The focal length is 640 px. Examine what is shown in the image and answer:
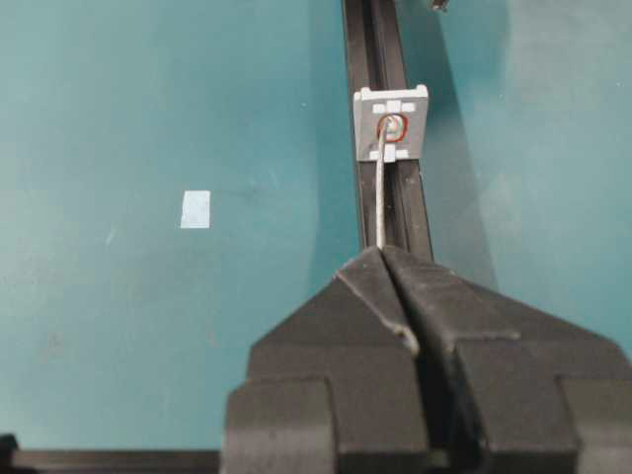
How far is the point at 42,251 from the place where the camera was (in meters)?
0.233

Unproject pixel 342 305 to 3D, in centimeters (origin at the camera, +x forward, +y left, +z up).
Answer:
(10.5, -0.5, -1.0)

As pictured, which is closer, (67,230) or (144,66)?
(67,230)

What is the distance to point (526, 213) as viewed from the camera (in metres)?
0.234

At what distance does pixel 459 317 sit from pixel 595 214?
0.162m

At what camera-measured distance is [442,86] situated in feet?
0.900

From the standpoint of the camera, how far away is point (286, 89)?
0.276 meters

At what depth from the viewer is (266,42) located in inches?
11.59

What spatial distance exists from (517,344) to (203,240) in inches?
6.44

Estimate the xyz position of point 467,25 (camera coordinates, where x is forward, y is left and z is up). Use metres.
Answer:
(0.297, -0.072, 0.102)

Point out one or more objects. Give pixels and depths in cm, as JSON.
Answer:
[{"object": "long black slotted rail", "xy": [395, 212], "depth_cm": 19.6}, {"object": "small silvery-white squarish metal fitting", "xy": [397, 124], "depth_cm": 18.9}]

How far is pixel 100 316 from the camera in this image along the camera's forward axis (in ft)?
0.712

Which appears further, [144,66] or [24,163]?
[144,66]

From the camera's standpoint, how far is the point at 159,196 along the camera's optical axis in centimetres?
24.6

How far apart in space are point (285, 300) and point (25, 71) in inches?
6.73

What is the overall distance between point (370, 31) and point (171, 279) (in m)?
0.120

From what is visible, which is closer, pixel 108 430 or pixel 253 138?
pixel 108 430

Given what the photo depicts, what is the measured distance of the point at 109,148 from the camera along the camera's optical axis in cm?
26.1
